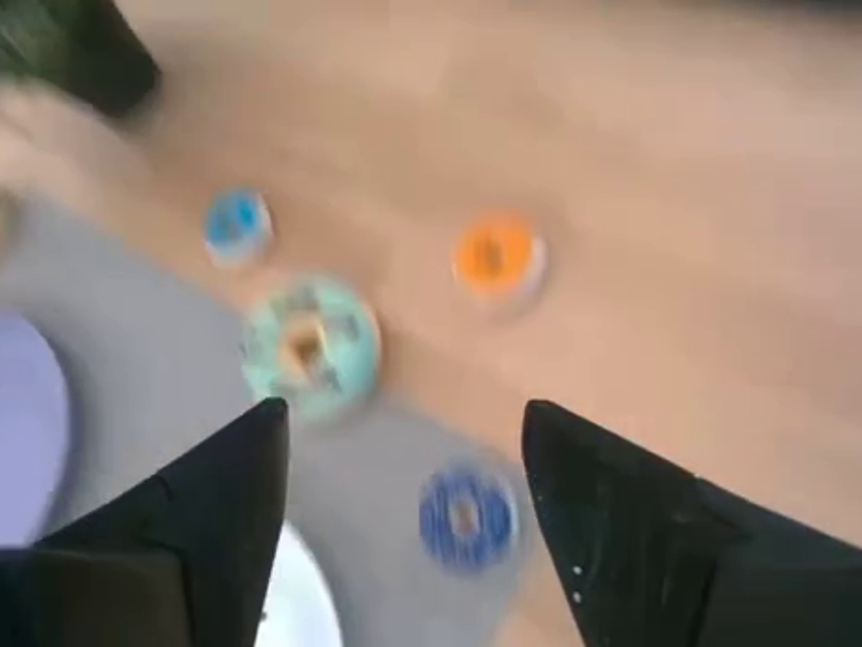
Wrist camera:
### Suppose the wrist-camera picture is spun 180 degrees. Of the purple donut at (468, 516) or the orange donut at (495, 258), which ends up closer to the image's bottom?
the orange donut

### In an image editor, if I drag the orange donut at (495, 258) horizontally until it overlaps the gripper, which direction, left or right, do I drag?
left

